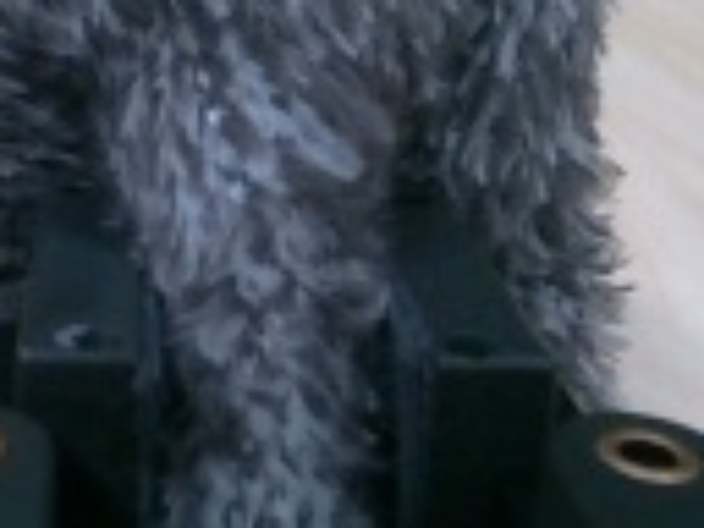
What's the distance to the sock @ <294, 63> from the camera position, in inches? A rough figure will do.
About 3 inches
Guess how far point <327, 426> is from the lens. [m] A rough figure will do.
About 0.08 meters
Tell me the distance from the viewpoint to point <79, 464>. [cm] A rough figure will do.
About 7 centimeters
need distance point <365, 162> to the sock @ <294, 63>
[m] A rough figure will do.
About 0.01 meters
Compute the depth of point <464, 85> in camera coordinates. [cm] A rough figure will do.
About 10 centimeters
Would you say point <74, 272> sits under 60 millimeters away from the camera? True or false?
False
